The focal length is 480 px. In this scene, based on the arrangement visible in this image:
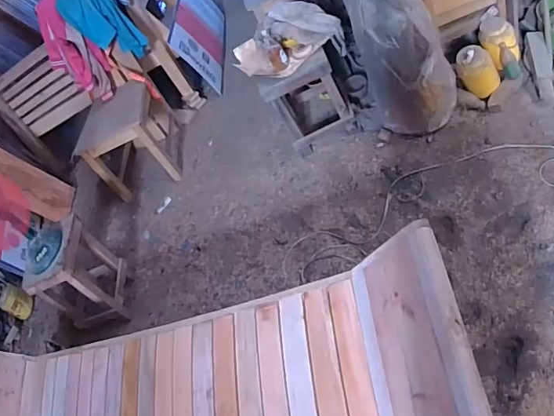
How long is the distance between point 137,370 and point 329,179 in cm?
117.1

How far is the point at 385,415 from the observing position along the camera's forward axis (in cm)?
100.2

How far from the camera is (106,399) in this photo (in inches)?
56.86

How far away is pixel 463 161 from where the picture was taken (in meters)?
1.777

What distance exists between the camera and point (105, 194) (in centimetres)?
281.1

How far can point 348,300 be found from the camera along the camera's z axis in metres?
1.225

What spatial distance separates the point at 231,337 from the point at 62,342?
1.579 metres

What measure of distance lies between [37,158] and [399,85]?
249.0 cm

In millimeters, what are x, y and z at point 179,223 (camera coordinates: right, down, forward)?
(-500, 82, 2420)

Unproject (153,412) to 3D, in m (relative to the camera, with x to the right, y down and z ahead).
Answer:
(-0.403, 0.602, 1.329)

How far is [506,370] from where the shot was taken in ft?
4.248

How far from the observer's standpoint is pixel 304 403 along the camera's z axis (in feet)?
3.720

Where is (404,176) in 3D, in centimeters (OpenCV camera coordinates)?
(51.7, -12.7, 191.2)

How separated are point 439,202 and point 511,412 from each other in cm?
83.0

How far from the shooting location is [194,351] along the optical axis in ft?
4.532

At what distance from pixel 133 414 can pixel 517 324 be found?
4.089 ft

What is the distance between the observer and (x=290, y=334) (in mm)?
1258
